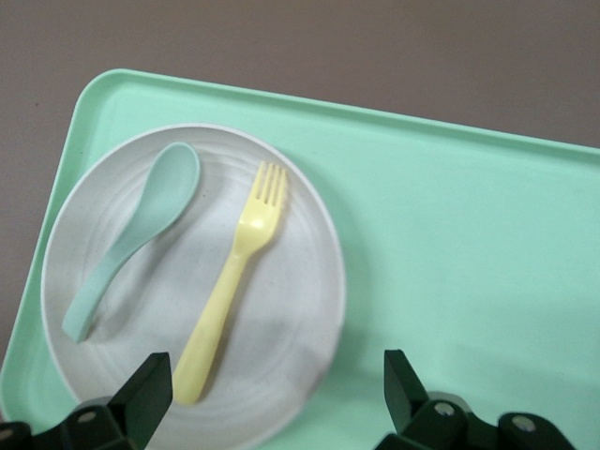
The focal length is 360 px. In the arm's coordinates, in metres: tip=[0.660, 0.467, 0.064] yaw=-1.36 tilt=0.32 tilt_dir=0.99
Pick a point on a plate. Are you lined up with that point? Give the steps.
Plate: pixel (280, 300)
Where the gripper would land: (302, 338)
Error right in the image ~ -0.014 m
Error up in the image ~ 0.021 m
Image right, in the arm's axes = (cos(yaw), sin(yaw)) = (cos(-1.36), sin(-1.36)) = (0.209, -0.978)
Image up, in the arm's axes = (-sin(yaw), cos(yaw)) = (0.978, 0.209)
Move = error right * image right + error up * image up = -0.014 * (0.209, -0.978) + 0.021 * (0.978, 0.209) = (0.018, 0.018) m
Target = tip + move = (0.660, 0.467) + (0.018, 0.018) = (0.678, 0.485) m
Length of the move = sqrt(0.018**2 + 0.018**2) = 0.025 m
Lined up (within 0.02 m)? 0.025 >= 0.02, so no
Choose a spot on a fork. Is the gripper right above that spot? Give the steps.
Fork: pixel (231, 281)
Where the gripper would land: (302, 338)
Error right in the image ~ -0.043 m
Error up in the image ~ 0.033 m
Image right, in the arm's axes = (cos(yaw), sin(yaw)) = (cos(-1.36), sin(-1.36)) = (0.209, -0.978)
Image up, in the arm's axes = (-sin(yaw), cos(yaw)) = (0.978, 0.209)
Move = error right * image right + error up * image up = -0.043 * (0.209, -0.978) + 0.033 * (0.978, 0.209) = (0.023, 0.049) m
Target = tip + move = (0.660, 0.467) + (0.023, 0.049) = (0.683, 0.516) m
Length of the move = sqrt(0.023**2 + 0.049**2) = 0.054 m
Lined up (within 0.02 m)? 0.054 >= 0.02, so no
